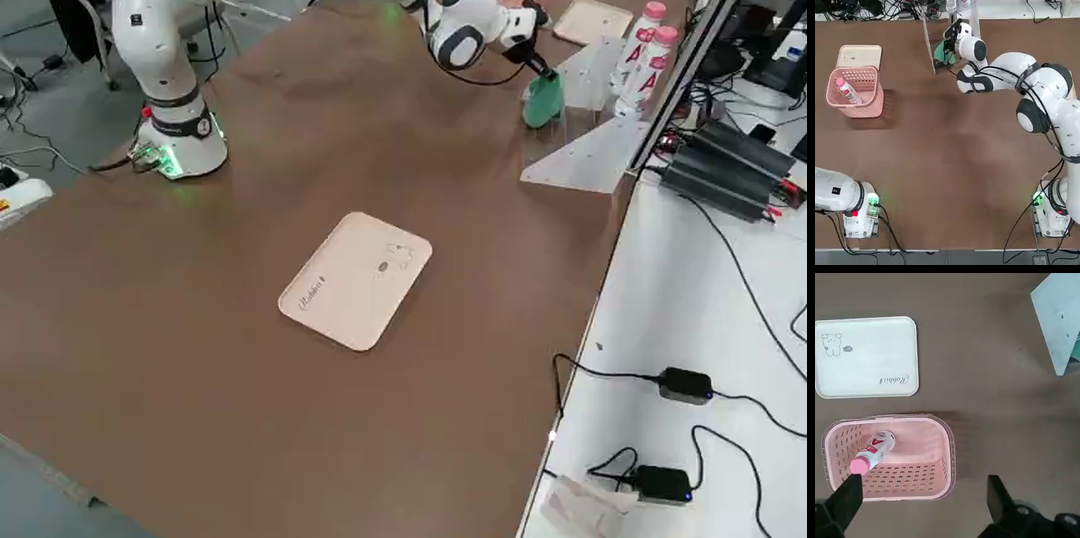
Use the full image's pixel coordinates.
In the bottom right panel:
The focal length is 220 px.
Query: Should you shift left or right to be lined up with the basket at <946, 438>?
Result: Right, that's it.
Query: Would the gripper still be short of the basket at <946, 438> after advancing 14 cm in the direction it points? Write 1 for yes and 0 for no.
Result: 1
